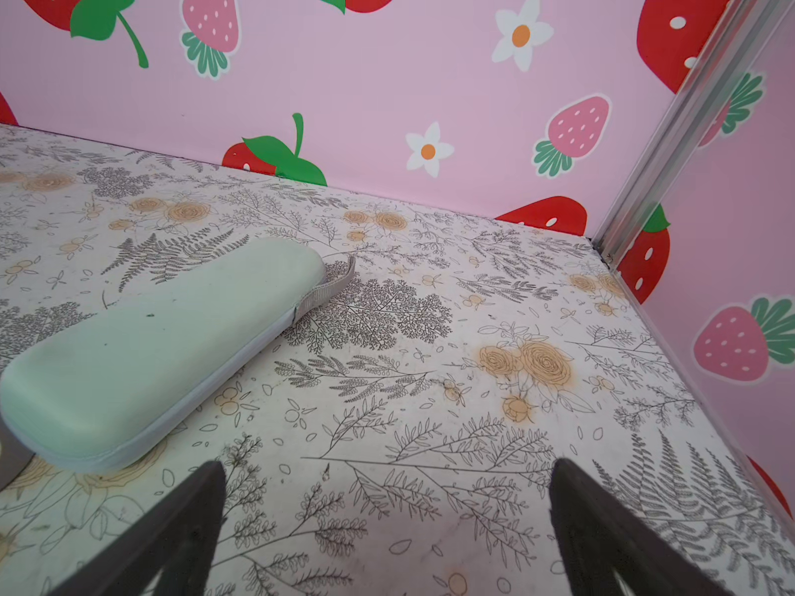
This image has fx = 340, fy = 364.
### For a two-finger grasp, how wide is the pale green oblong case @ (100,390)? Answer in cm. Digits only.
7

